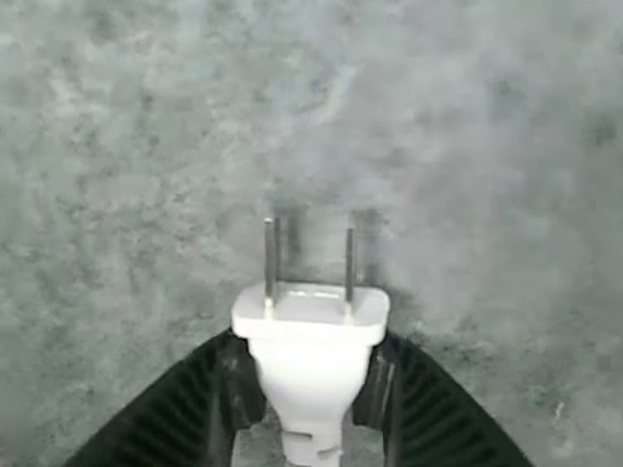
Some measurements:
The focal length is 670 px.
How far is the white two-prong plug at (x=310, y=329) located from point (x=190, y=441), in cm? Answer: 2.4cm
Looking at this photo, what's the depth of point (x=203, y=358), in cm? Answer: 11.0cm
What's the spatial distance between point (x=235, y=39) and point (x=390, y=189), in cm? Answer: 3.4cm
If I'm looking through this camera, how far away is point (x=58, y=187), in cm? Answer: 11.0cm
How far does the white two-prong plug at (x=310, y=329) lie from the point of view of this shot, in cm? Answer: 10.4cm
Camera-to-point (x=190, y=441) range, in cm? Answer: 9.5cm
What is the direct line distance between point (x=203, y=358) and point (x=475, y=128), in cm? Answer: 5.7cm
